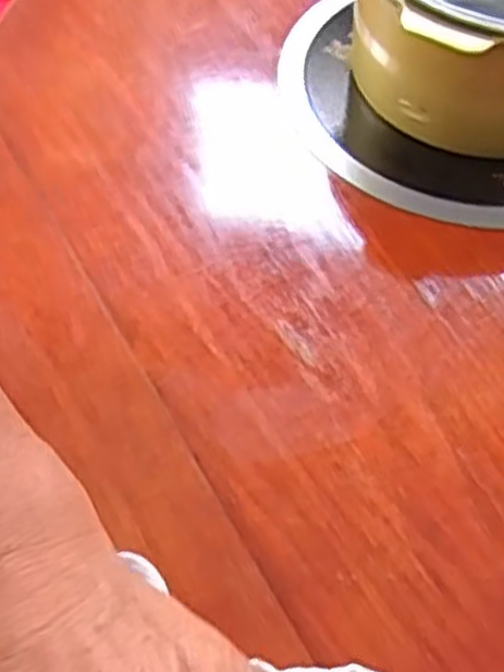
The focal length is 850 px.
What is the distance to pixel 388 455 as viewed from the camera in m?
0.35

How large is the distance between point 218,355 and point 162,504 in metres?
0.07

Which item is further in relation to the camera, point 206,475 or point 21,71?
point 21,71

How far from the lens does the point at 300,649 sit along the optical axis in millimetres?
305

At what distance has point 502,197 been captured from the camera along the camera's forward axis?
42.9 cm

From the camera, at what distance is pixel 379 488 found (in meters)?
0.34

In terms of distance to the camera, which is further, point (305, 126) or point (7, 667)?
point (305, 126)

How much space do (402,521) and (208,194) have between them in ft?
0.62

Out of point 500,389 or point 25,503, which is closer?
point 25,503

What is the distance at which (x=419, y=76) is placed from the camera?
41.8 centimetres

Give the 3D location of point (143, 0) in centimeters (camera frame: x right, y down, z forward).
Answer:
(-6.6, -20.4, 52.1)

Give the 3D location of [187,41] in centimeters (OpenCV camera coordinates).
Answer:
(-3.7, -17.1, 49.5)

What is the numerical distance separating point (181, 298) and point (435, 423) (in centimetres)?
12.7

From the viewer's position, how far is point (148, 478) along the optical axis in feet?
1.12

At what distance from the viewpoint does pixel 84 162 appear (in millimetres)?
438

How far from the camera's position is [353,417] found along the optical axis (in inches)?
14.02

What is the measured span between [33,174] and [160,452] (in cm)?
17.3

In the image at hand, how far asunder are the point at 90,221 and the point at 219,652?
222mm

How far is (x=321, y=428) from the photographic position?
0.35 m

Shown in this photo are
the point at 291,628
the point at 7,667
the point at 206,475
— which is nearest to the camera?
the point at 7,667

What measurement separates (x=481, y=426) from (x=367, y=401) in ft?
0.16

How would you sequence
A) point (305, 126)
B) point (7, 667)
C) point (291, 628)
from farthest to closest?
1. point (305, 126)
2. point (291, 628)
3. point (7, 667)

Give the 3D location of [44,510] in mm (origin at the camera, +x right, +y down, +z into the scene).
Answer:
(-63, 53, 269)
